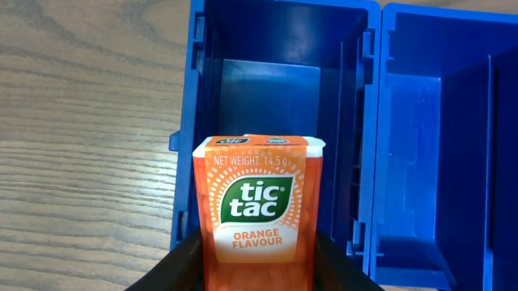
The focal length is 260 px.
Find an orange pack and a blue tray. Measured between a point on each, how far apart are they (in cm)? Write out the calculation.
Orange pack: pixel (257, 170), depth ~ 6.8 cm
Blue tray: pixel (396, 88), depth ~ 21.4 cm
Offset across the image ~ 12.9 cm
Depth offset = 21.4 - 6.8 = 14.6 cm
Total distance = sqrt(offset across the image**2 + depth offset**2) = sqrt(12.9**2 + 14.6**2) = 19.5 cm
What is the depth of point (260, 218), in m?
0.070
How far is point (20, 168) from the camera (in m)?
0.205
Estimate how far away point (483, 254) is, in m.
0.167
